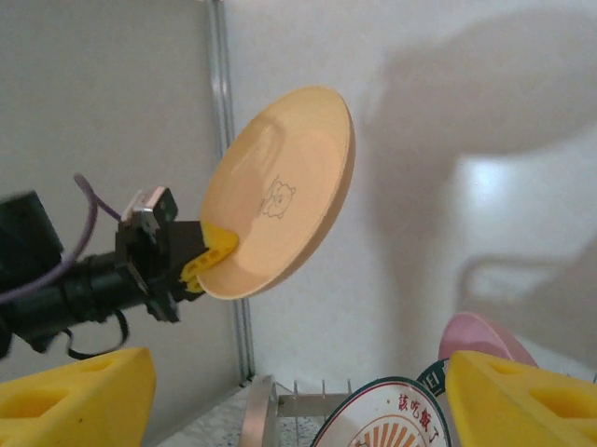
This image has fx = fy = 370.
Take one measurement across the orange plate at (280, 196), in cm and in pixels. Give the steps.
True size ≈ 18.9 cm
Edge pixels: (224, 298), (328, 89)
Size in pixels = √((328 - 224)² + (298 - 89)²) = 233 px
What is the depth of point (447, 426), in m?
0.250
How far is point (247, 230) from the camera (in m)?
0.346
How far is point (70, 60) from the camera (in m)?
0.623
